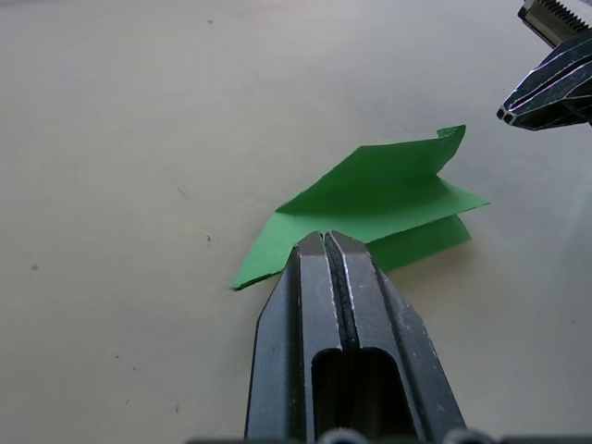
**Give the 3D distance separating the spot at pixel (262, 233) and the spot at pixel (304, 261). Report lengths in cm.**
About 9.2 cm.

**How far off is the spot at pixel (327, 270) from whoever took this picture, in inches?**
About 2.8 in.

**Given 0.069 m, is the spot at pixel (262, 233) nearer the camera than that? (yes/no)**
No.

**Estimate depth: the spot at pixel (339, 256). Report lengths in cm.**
About 7.6 cm.

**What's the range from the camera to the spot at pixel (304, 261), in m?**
About 0.073 m.

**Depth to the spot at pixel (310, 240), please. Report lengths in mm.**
About 84 mm.

